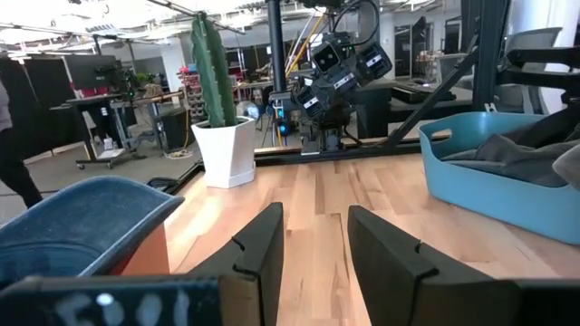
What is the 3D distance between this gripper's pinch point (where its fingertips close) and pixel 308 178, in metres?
0.655

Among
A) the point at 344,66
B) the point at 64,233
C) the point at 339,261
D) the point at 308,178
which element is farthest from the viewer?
the point at 308,178

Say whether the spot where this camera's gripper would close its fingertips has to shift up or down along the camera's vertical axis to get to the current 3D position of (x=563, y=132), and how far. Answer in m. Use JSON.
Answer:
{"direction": "up", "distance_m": 0.076}

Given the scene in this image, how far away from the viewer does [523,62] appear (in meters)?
0.729

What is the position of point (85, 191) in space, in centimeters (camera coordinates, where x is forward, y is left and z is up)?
(29.1, 20.7, -2.5)

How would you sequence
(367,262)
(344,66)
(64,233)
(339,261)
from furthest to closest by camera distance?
1. (344,66)
2. (339,261)
3. (64,233)
4. (367,262)

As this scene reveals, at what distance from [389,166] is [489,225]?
0.338 metres

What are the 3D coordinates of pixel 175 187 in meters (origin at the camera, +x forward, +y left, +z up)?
(0.769, 0.308, -0.056)

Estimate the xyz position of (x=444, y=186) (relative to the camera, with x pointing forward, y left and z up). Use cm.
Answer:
(52.9, -27.5, -3.6)

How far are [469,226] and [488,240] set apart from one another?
42 millimetres

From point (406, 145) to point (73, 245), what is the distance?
0.829m

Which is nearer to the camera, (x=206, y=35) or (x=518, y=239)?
(x=518, y=239)

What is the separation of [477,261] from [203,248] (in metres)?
0.412

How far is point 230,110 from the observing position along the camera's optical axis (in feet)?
2.486

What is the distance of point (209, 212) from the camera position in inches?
25.02

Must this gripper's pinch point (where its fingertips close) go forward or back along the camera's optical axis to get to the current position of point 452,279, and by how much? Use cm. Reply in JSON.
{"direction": "back", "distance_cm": 5.2}

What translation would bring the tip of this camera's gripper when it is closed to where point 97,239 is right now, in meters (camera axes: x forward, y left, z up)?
(0.174, 0.201, -0.052)

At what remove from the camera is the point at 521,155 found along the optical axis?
42.4 centimetres

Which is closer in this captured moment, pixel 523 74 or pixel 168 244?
pixel 168 244

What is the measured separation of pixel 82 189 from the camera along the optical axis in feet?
0.954

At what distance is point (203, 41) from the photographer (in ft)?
2.268

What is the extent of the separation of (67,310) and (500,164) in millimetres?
528

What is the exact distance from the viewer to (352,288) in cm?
36.5

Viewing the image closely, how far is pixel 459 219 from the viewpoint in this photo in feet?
1.621

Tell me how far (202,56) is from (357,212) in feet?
2.343

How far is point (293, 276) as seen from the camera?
397 millimetres

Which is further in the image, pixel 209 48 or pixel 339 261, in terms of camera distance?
pixel 209 48
